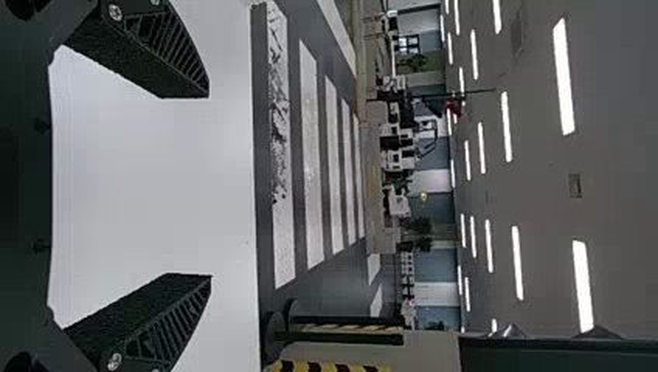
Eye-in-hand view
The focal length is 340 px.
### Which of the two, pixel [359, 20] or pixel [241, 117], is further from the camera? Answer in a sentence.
Pixel [359, 20] is the more distant one.

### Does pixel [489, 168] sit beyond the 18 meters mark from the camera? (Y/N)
N

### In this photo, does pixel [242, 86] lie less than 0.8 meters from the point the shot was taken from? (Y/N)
Y

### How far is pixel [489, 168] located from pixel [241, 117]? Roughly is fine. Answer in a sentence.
I get 8.0 meters.

